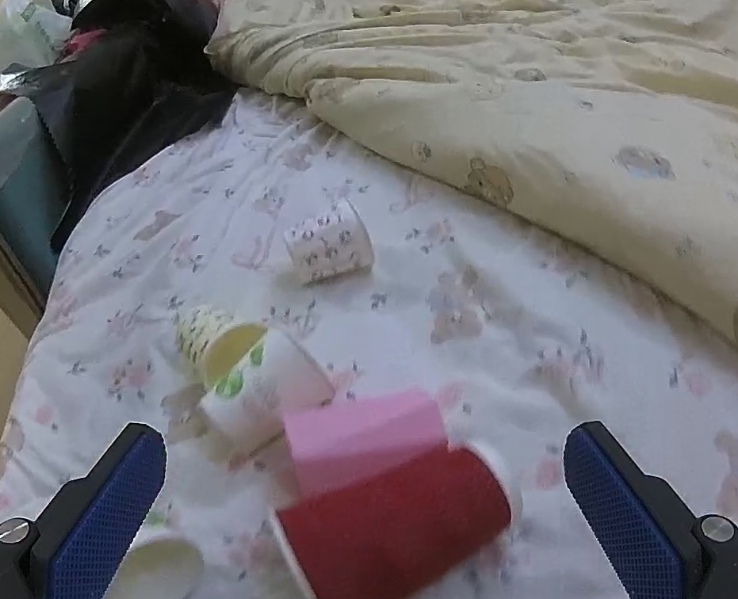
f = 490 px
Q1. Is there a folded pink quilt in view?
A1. no

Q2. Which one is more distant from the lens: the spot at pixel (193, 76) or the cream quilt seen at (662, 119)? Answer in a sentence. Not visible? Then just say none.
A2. Of the spot at pixel (193, 76) and the cream quilt seen at (662, 119), the one farther from the camera is the spot at pixel (193, 76).

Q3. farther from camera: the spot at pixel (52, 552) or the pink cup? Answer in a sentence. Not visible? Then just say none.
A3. Of the spot at pixel (52, 552) and the pink cup, the more remote from the camera is the pink cup.

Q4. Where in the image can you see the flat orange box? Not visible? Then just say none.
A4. none

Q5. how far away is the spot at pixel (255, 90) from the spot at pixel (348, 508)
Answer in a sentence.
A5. The actual distance between the spot at pixel (348, 508) and the spot at pixel (255, 90) is close to 0.853 meters.

